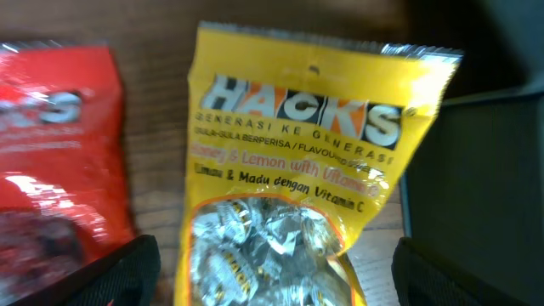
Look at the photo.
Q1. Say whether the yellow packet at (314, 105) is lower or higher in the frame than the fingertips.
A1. higher

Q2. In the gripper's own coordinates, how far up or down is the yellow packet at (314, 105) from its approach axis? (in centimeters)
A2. up 3.8cm

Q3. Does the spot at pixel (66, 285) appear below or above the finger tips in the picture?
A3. below

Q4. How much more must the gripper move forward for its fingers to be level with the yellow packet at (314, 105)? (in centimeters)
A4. 4.5cm

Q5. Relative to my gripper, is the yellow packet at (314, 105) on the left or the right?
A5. right

